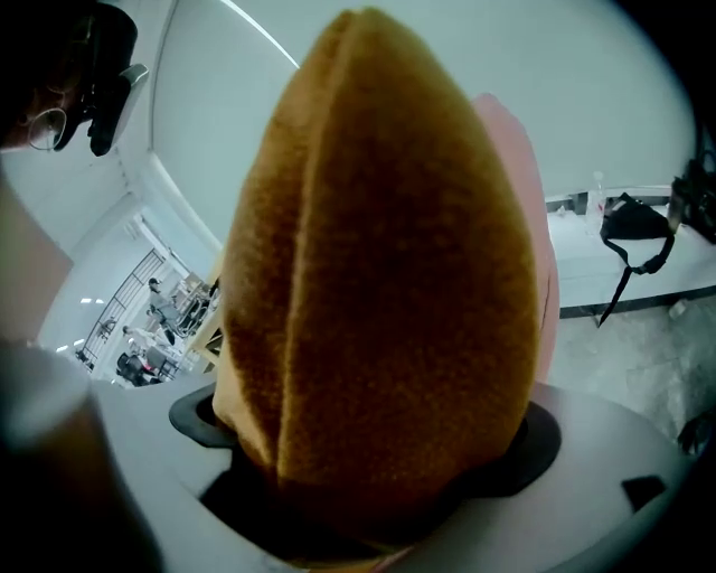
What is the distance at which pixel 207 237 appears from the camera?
1.34 metres

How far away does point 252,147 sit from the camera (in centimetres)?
67.7

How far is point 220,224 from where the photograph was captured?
3.949 feet

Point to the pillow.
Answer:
(380,280)

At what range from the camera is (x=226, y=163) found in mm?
768

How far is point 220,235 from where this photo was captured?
4.310 feet

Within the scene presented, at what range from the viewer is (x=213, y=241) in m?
1.37
